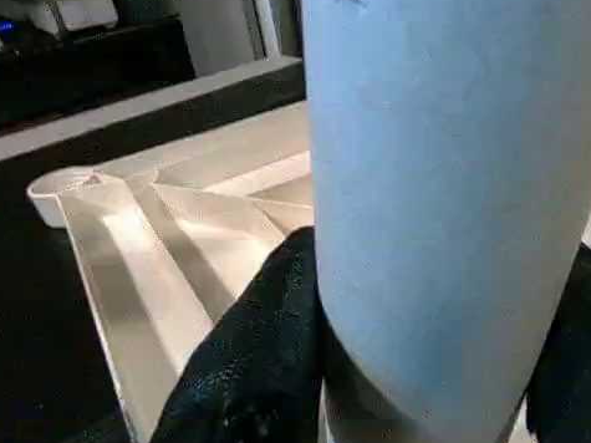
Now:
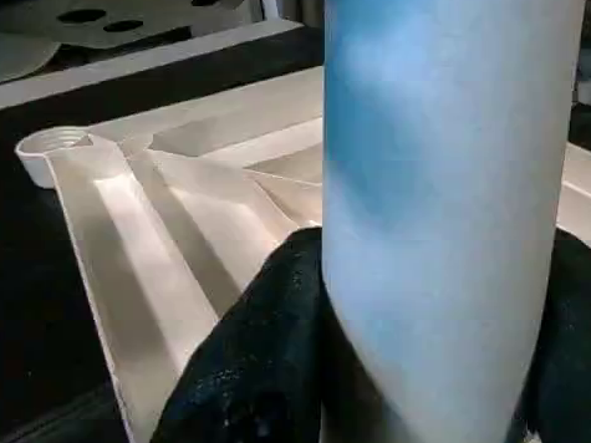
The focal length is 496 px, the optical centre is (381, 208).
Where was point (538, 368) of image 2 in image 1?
on the gripper
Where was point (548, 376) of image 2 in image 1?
on the gripper
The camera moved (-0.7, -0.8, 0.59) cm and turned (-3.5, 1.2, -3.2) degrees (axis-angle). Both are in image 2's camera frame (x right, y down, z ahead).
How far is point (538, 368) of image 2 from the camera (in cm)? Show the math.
In image 1: it moves with the camera, so can't triangulate
Depth by eye: about 8.3 cm
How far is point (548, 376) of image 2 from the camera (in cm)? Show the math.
In image 1: it moves with the camera, so can't triangulate
Depth by eye: about 7.9 cm
